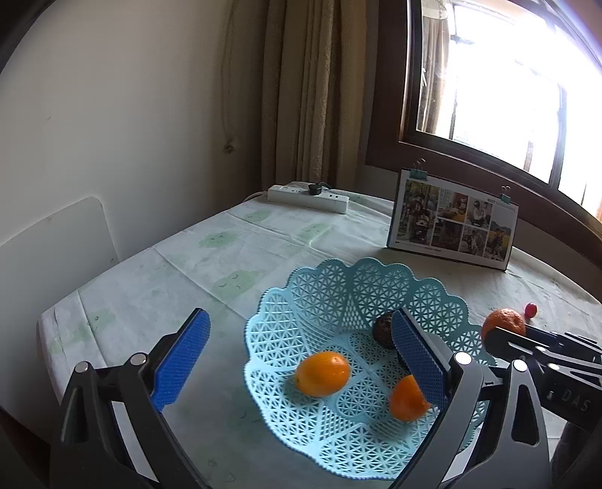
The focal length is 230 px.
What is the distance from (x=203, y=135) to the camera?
25.18 inches

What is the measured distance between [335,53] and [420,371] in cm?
86.4

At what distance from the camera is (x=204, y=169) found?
69.8 cm

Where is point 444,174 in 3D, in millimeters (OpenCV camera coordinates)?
(519, -257, 679)

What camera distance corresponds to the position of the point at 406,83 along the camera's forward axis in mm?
619

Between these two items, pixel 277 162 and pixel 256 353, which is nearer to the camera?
pixel 256 353

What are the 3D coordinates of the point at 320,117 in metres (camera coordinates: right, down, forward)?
(0.069, -0.419, 0.670)

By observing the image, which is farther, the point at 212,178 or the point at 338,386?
the point at 212,178

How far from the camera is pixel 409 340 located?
8.8cm

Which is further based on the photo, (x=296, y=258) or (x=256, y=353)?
(x=296, y=258)

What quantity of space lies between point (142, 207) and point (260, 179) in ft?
1.67

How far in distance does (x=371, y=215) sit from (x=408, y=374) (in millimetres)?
388

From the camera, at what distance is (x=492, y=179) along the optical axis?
57.2 centimetres

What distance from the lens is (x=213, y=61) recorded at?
20.88 inches

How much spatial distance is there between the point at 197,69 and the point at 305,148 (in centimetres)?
46.8

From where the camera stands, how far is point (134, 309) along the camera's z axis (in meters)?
0.22

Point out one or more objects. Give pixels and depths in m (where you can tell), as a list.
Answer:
- oval kumquat [322, 373]: 0.151 m
- tablecloth [187, 271]: 0.293 m
- small red fruit [530, 309]
- large orange [504, 319]
- pale blue lattice basket [331, 296]: 0.240 m
- dark brown round fruit [383, 330]: 0.205 m

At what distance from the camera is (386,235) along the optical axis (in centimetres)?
43.3
